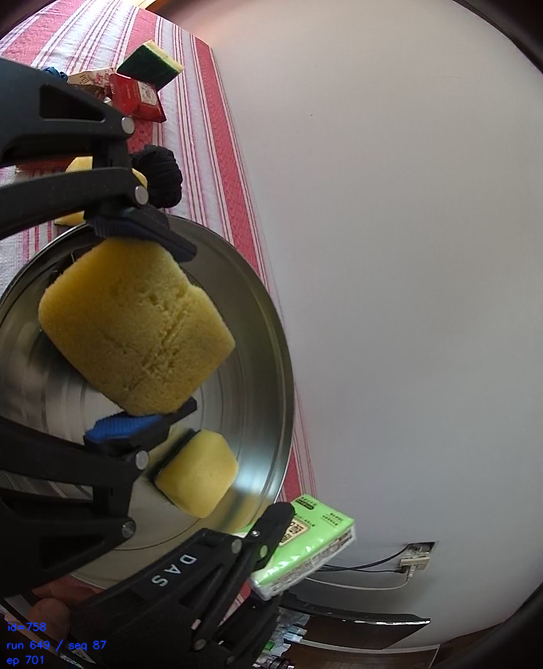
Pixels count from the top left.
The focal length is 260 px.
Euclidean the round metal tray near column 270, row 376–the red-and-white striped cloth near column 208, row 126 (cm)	37.3
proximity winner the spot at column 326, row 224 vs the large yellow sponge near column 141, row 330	large yellow sponge near column 141, row 330
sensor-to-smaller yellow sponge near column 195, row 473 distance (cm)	18.2
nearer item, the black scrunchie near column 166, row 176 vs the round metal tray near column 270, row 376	black scrunchie
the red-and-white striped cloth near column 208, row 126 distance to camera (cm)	29.9
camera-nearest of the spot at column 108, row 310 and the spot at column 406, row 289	spot at column 108, row 310
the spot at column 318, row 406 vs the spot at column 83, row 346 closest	spot at column 83, row 346
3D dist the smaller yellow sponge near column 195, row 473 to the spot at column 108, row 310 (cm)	16.1
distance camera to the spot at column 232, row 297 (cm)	25.0
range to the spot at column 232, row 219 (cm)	33.0
